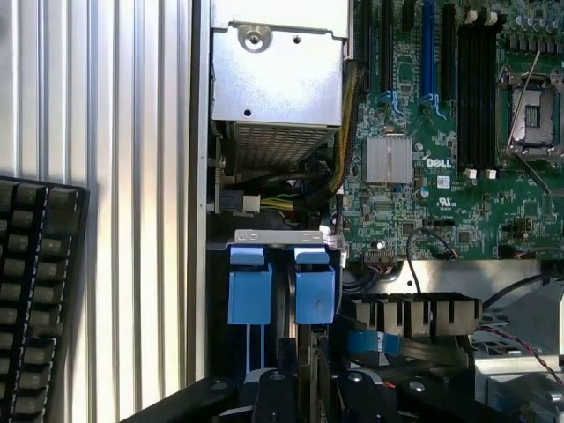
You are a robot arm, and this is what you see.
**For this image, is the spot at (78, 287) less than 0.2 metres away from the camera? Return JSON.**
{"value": false}

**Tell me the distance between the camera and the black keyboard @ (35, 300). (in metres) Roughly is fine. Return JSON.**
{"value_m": 0.27}

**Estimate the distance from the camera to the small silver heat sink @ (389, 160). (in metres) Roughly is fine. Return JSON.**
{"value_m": 0.31}

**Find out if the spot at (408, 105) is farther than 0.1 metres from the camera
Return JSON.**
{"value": true}

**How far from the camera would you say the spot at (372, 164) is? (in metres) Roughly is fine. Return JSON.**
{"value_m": 0.31}

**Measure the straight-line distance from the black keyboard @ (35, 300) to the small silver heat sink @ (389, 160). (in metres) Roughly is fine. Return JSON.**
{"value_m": 0.31}

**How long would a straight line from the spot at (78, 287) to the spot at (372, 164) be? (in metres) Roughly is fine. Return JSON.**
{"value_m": 0.28}

